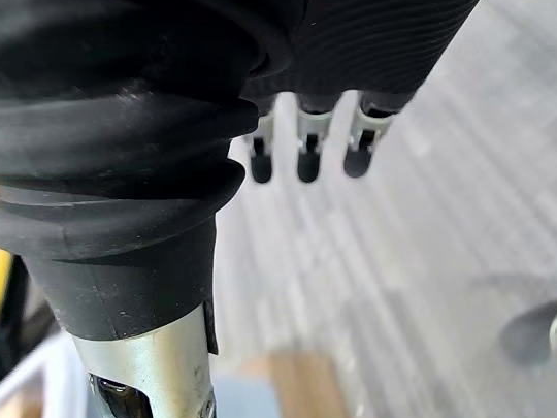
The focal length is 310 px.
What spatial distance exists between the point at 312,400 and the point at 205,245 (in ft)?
1.743

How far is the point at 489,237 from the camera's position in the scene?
51.5cm

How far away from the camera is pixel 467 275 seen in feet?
1.702

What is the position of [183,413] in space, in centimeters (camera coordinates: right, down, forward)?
(-2.6, 5.5, 8.1)

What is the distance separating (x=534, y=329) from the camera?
449mm

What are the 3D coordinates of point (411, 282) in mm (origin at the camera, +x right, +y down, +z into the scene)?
(237, 133, 568)

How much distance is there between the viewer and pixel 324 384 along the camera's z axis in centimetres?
54.7

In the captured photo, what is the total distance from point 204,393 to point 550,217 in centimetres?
57.6

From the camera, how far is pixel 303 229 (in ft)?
2.478

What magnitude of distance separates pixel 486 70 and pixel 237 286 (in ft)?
2.388

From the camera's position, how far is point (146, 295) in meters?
0.062

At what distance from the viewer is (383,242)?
0.623 metres

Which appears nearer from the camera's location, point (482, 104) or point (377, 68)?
point (377, 68)

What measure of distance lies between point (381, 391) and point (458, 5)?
61.9 centimetres

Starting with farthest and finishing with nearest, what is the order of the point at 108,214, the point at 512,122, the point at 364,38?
1. the point at 512,122
2. the point at 364,38
3. the point at 108,214

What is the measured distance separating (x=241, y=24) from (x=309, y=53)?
0.093ft

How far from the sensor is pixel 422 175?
61.3 centimetres

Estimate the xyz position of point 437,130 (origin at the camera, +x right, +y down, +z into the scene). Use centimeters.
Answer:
(30.8, -15.1, 62.0)

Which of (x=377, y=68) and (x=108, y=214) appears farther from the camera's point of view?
(x=377, y=68)

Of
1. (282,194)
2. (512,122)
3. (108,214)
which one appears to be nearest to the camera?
(108,214)

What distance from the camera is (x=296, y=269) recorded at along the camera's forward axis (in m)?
0.736

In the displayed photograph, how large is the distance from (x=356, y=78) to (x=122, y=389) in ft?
0.324

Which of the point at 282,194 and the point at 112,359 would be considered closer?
the point at 112,359
